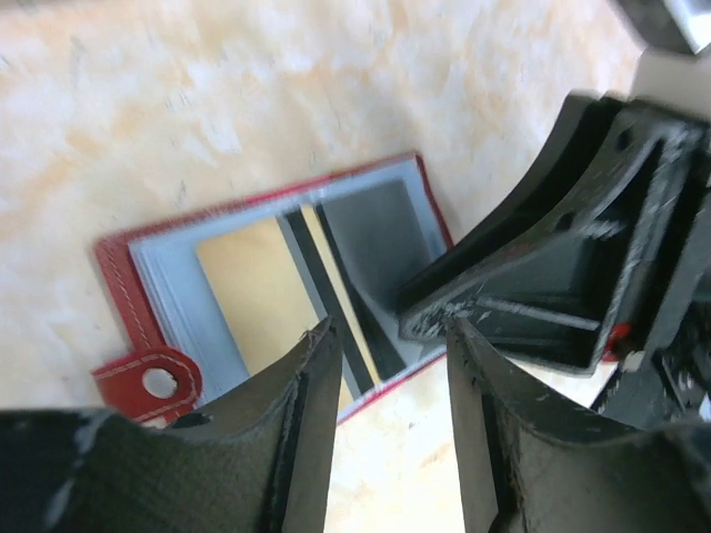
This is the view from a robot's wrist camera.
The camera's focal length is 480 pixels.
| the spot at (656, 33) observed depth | 16 cm |
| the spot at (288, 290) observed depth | 21 cm |
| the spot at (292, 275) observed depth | 21 cm |
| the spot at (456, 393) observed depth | 12 cm |
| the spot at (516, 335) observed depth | 19 cm |
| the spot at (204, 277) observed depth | 19 cm |
